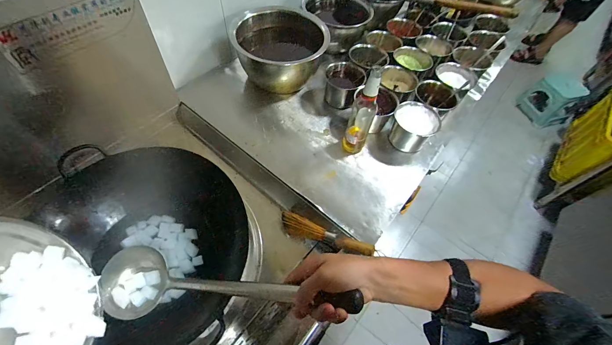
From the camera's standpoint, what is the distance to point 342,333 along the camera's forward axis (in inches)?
47.33

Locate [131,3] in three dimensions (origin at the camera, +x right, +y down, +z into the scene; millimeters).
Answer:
(-375, -362, 595)

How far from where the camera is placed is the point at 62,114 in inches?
22.75

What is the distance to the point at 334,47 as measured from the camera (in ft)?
3.263

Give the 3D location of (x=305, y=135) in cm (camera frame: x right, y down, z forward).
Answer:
(-0.3, -10.9, 82.6)

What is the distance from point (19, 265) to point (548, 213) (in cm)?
189.4

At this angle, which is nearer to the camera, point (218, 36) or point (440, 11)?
point (218, 36)

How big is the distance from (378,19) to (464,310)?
3.537ft

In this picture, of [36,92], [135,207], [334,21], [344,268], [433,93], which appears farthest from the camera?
[334,21]

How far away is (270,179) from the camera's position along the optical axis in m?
0.748

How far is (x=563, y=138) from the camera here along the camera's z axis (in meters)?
1.735

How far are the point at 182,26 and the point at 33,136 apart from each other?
0.520 meters

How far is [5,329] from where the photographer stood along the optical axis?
1.236 ft

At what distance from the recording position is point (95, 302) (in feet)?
1.452

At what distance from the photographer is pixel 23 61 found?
0.504 meters

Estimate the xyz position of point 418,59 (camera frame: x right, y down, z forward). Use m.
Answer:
(0.369, -0.370, 0.911)

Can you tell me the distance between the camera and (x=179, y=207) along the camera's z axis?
0.655m

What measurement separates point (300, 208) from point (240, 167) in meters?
0.212

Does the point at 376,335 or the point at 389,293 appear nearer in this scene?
the point at 389,293

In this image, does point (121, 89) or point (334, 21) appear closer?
point (121, 89)

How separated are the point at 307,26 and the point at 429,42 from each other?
0.421 meters

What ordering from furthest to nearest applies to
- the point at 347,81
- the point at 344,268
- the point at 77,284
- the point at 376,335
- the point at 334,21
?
the point at 376,335 > the point at 334,21 > the point at 347,81 > the point at 77,284 > the point at 344,268

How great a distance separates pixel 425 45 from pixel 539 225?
45.58 inches
